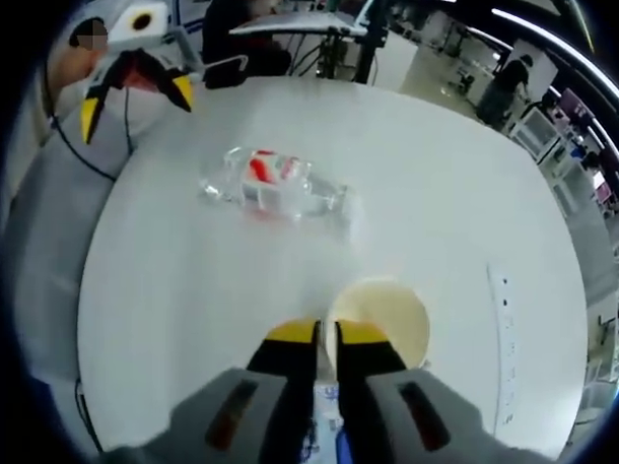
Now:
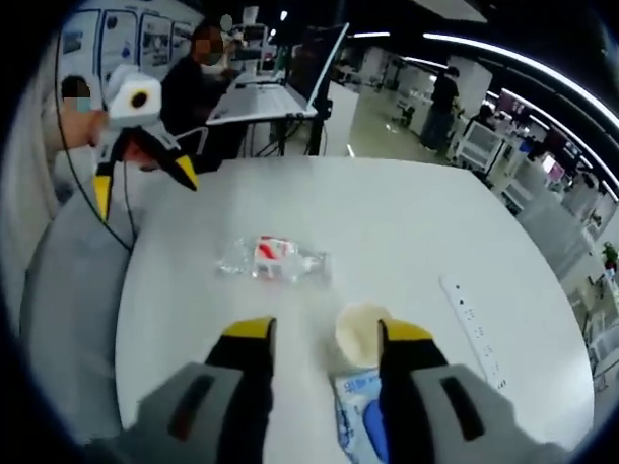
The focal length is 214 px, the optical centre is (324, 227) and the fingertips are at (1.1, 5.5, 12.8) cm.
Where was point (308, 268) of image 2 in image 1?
[320, 205]
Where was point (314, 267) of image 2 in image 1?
[327, 205]
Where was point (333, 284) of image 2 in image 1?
[351, 236]
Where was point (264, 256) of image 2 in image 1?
[256, 177]
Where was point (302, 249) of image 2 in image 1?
[316, 176]
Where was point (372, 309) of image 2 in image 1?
[395, 290]
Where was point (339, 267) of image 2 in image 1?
[365, 214]
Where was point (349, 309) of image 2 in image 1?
[361, 282]
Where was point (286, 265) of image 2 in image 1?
[287, 194]
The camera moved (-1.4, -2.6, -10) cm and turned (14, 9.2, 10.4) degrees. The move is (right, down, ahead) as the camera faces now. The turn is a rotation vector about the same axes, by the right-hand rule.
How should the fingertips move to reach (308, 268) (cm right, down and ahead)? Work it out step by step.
Same point in image 1: (320, 205)
Lens distortion: small
Without the rotation = (320, 205) rotated by (-14, -9.2, -10.4) degrees = (286, 262)
Shift in x = 286 - 308 = -22 px
Pixels from centre = 286 - 324 = -38 px
Depth = (focal length * move right - pixels from centre * move ahead) / shift = (214 * (-1.4) - (-38) * (-10)) / (-22) = (-299.6 - 380) / (-22) = -679.6 / (-22) = 30.9 cm
Right of the camera: about -2.3 cm
Down from the camera: about 6.1 cm
From the fingertips = (right, down, depth) - fingertips = (-2.3, 6.1, 30.9) - (1.1, 5.5, 12.8) = (-3.4, 0.6, 18.1) cm
Would the fingertips close on that exact spot? no
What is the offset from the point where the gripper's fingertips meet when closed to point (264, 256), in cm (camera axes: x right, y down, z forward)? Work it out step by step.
Same point in image 1: (256, 177)
Lens distortion: small
Without the rotation = (256, 177) rotated by (-14, -9.2, -10.4) degrees = (214, 245)
Shift in x = 214 - 264 = -50 px
Pixels from centre = 214 - 324 = -110 px
Depth = (focal length * move right - pixels from centre * move ahead) / shift = (214 * (-1.4) - (-110) * (-10)) / (-50) = (-299.6 - 1100) / (-50) = -1399.6 / (-50) = 28.0 cm
Right of the camera: about -8.2 cm
Down from the camera: about 4.0 cm
From the fingertips = (right, down, depth) - fingertips = (-8.2, 4.0, 28.0) - (1.1, 5.5, 12.8) = (-9.3, -1.5, 15.2) cm
Would the fingertips close on that exact spot? no
